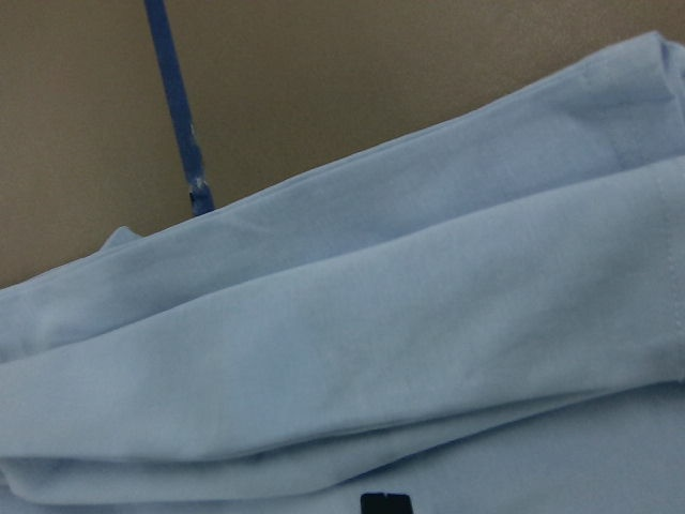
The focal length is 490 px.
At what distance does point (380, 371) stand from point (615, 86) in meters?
0.13

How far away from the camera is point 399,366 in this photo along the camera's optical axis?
0.592ft

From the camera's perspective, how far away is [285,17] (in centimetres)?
21.0

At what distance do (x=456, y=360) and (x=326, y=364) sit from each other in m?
0.05

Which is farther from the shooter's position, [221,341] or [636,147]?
[221,341]

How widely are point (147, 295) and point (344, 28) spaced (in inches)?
5.52

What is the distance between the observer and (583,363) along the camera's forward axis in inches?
6.43

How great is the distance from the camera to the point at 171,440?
0.20 metres

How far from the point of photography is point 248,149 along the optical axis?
209 millimetres

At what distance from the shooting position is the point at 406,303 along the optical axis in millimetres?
179

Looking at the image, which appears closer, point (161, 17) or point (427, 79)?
point (427, 79)

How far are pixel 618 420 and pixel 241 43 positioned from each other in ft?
0.67

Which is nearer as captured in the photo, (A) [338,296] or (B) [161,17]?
(A) [338,296]

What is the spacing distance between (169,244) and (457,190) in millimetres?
123

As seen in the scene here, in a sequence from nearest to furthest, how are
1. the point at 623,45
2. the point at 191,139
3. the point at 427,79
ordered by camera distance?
the point at 623,45, the point at 427,79, the point at 191,139

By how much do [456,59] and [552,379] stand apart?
0.12m

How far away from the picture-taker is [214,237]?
0.21m

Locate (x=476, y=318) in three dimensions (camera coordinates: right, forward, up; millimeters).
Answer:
(47, 174, -22)

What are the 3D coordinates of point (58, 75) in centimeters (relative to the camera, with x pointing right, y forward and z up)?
(-14.2, 24.5, 8.9)

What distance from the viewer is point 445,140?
18.4cm

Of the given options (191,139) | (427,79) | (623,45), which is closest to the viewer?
(623,45)

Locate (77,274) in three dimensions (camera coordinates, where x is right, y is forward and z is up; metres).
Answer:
(-0.123, 0.228, -0.009)

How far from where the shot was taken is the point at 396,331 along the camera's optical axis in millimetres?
180
